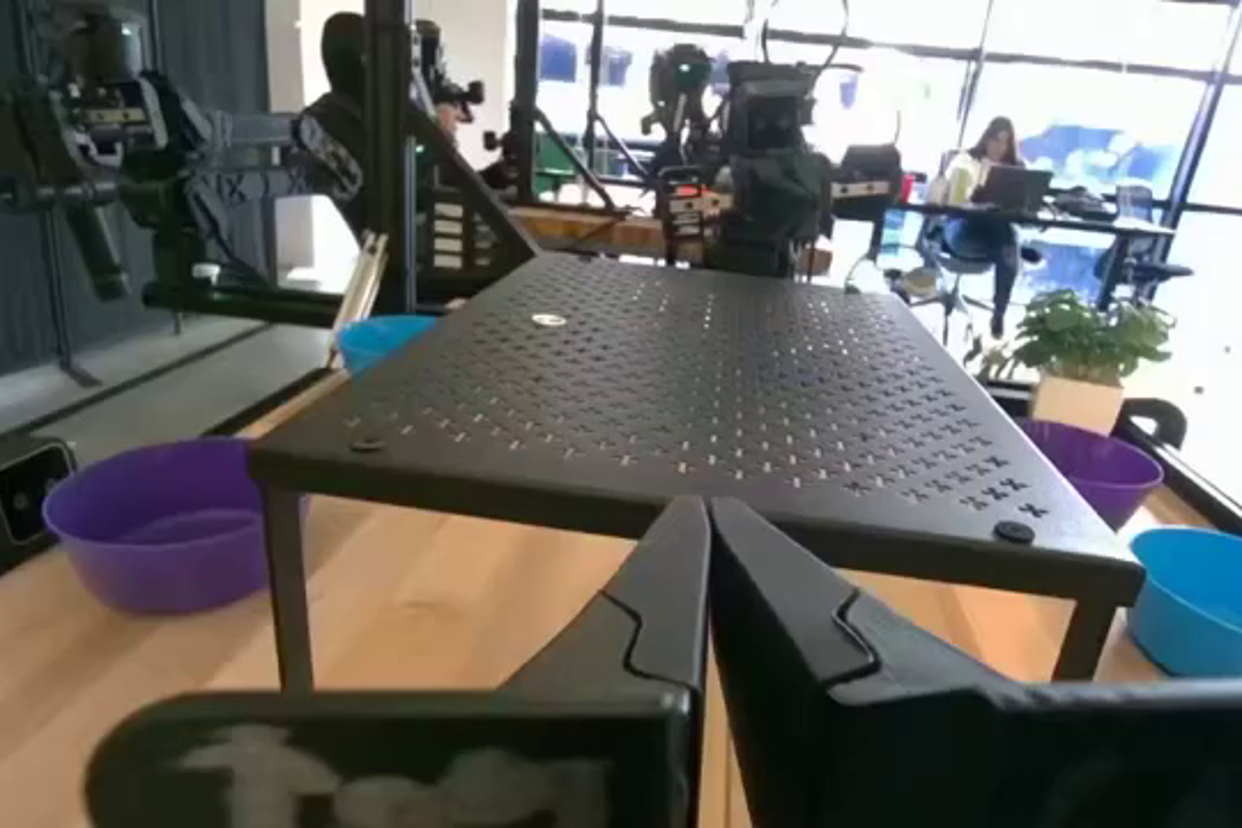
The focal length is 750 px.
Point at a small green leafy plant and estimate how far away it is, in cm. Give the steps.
Location: (1082, 343)
Edges: (1085, 379), (1096, 311)
Apparent span = √((1096 − 1085)² + (379 − 311)²) = 69 px
Physical span ≈ 5.8 cm
Depth = focal length × physical span / apparent span = 750 × 5.8 / 69 = 63.0 cm
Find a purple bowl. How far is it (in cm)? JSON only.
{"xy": [152, 516], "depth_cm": 40.9}
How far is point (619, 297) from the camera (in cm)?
39.4
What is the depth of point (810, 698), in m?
0.062
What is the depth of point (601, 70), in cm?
387.4
